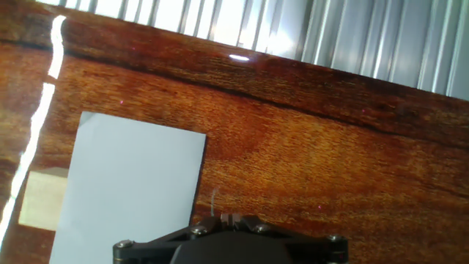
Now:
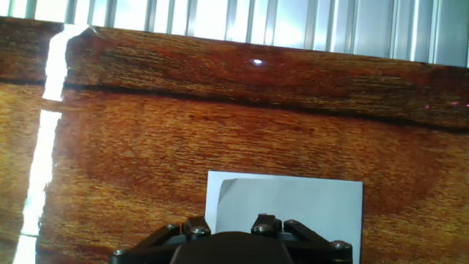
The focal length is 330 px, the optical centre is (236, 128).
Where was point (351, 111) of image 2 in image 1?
[206, 82]
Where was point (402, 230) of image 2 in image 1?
[232, 173]
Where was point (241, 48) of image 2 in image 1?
[129, 25]
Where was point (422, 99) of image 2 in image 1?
[259, 79]
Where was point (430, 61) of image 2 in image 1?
[269, 52]
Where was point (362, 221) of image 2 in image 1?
[202, 163]
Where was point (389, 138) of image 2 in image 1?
[231, 105]
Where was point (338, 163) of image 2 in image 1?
[191, 119]
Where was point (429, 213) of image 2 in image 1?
[253, 163]
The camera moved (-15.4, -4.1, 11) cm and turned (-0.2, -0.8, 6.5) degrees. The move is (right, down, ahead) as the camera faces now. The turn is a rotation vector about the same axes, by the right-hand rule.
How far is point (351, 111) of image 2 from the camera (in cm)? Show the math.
Match in image 1: (206, 82)
Lens distortion: small
Corrected for the turn = (206, 82) rotated by (0.2, 0.8, -6.5) degrees = (206, 84)
Parallax in x = 206 - 351 = -145 px
Pixels from centre = 206 - 236 = -30 px
Depth = (focal length · move right - pixels from centre · move ahead) / parallax = (330 · (-15.4) - (-30) · 11) / (-145) = (-5082 - (-330)) / (-145) = -4752 / (-145) = 32.8 cm
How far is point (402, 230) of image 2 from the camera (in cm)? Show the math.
Match in image 1: (232, 173)
Lens distortion: small
Corrected for the turn = (232, 173) rotated by (0.2, 0.8, -6.5) degrees = (242, 172)
Parallax in x = 242 - 402 = -160 px
Pixels from centre = 242 - 236 = 6 px
Depth = (focal length · move right - pixels from centre · move ahead) / parallax = (330 · (-15.4) - 6 · 11) / (-160) = (-5082 - 66) / (-160) = -5148 / (-160) = 32.2 cm
